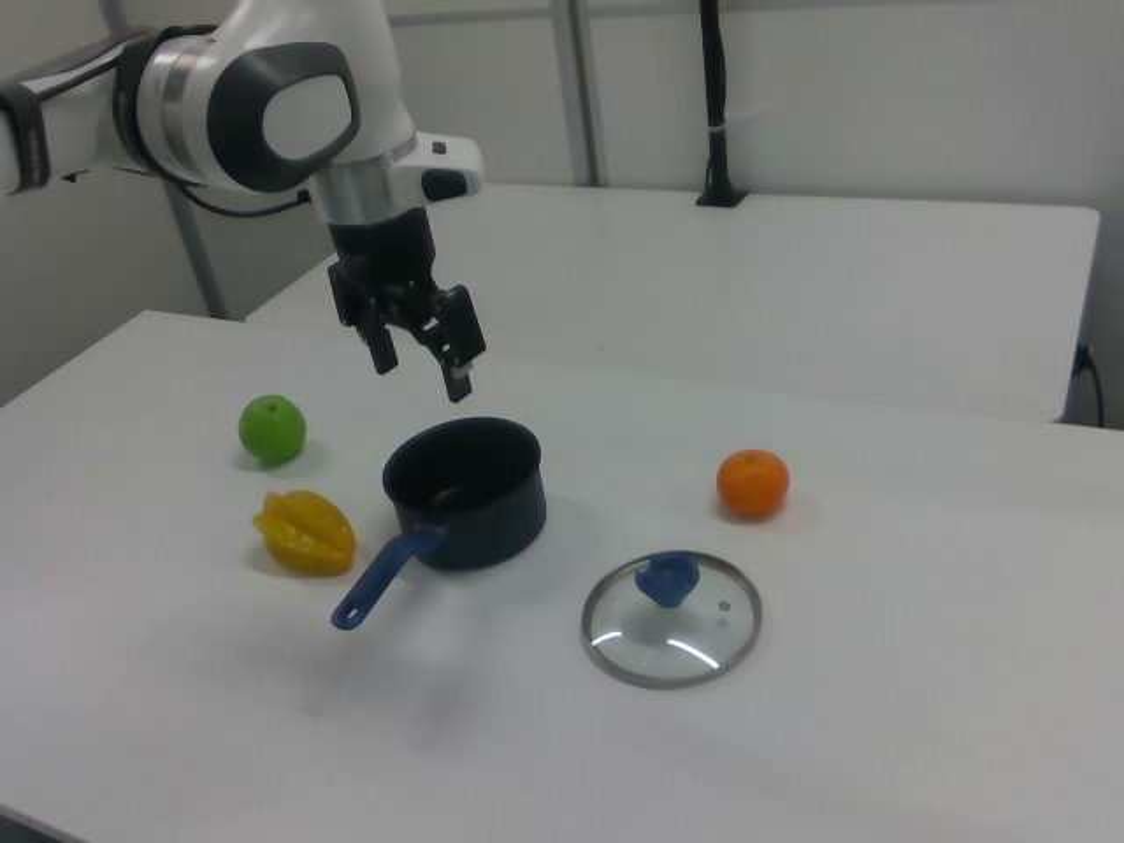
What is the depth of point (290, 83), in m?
0.662
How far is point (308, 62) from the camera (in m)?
0.678
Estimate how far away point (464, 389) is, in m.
0.869
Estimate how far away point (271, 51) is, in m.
0.667
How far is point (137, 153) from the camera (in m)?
0.713
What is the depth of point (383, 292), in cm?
85.4
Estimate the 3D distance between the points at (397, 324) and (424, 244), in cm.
7.9
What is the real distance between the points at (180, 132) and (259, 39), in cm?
7.7
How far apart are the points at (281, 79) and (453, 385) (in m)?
0.290
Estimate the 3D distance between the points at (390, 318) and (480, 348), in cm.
8.3
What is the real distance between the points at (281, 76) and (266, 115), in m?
0.027
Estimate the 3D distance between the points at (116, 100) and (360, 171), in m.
0.163
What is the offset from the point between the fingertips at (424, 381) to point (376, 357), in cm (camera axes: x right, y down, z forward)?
-4.2, -2.2, 0.9
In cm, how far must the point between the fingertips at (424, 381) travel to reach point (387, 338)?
5.3
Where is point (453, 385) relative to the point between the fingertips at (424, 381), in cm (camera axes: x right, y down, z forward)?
3.0, 0.4, -4.3
